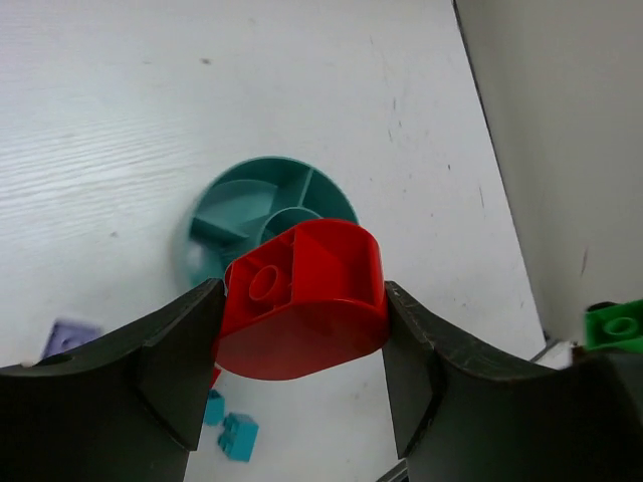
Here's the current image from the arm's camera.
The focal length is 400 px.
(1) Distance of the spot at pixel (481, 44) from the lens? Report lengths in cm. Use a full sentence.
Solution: From where the picture was taken, the spot at pixel (481, 44) is about 62.3 cm away.
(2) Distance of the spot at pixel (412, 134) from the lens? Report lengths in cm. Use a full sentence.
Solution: From where the picture was taken, the spot at pixel (412, 134) is about 50.5 cm away.
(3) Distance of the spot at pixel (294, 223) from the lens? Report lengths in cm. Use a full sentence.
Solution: From where the picture was taken, the spot at pixel (294, 223) is about 30.3 cm away.
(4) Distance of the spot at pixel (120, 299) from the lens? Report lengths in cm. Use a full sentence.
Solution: From where the picture was taken, the spot at pixel (120, 299) is about 33.2 cm away.
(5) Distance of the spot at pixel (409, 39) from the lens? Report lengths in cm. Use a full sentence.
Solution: From where the picture was taken, the spot at pixel (409, 39) is about 51.5 cm away.
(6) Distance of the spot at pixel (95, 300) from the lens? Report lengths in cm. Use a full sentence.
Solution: From where the picture was taken, the spot at pixel (95, 300) is about 32.3 cm away.
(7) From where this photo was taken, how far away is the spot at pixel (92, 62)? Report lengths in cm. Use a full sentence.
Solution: Seen from the camera, the spot at pixel (92, 62) lies at a depth of 33.5 cm.
